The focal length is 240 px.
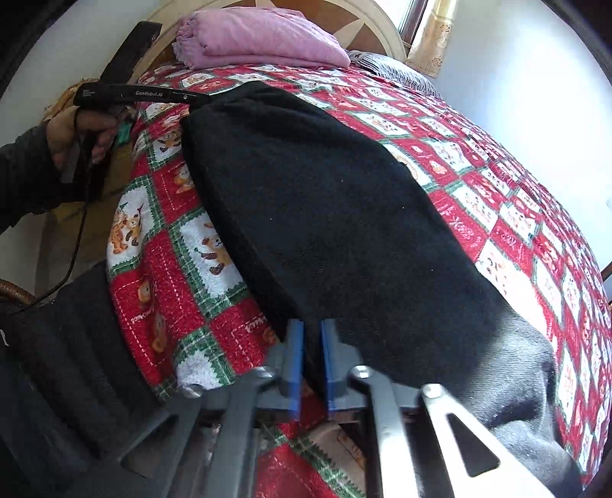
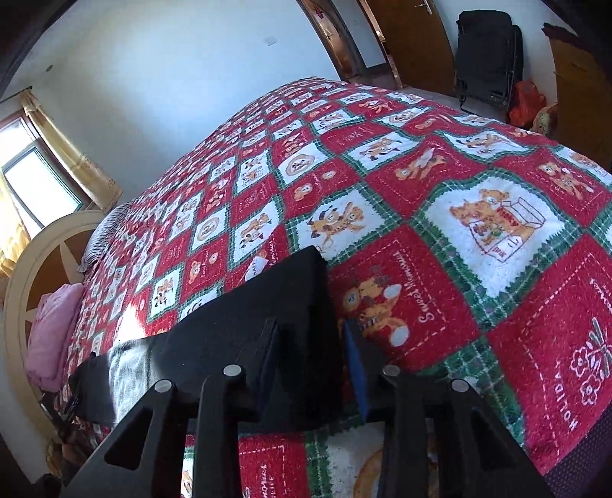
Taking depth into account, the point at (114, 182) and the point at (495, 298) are 242 centimeters apart.
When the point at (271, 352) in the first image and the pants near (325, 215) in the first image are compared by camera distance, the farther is the pants near (325, 215) in the first image.
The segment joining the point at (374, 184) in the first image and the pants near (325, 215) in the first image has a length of 6 centimeters.
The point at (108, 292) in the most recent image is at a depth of 55 centimeters.
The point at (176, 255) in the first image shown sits 16 centimeters from the camera.
